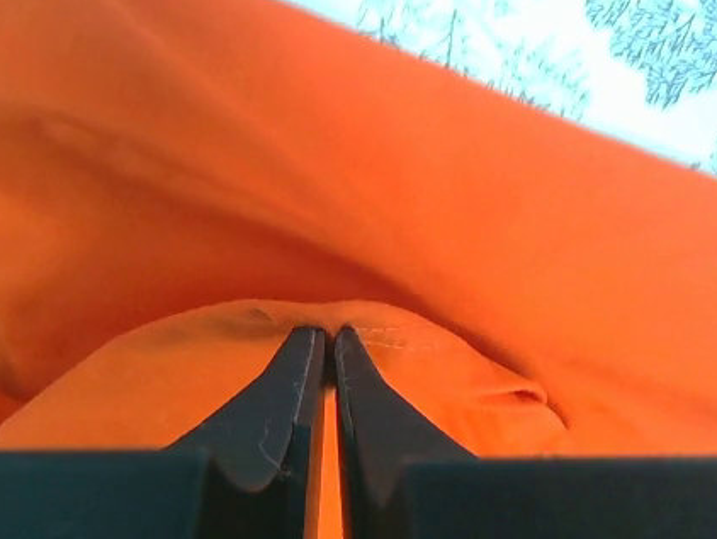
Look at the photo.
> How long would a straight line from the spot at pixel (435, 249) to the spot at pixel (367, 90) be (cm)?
4.8
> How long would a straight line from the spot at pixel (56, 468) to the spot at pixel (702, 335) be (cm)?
22.5
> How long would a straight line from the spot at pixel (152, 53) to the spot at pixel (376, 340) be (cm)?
9.3
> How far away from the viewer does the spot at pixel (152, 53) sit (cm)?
15.7
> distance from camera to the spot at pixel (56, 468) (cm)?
3.3
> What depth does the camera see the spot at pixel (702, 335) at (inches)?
8.6
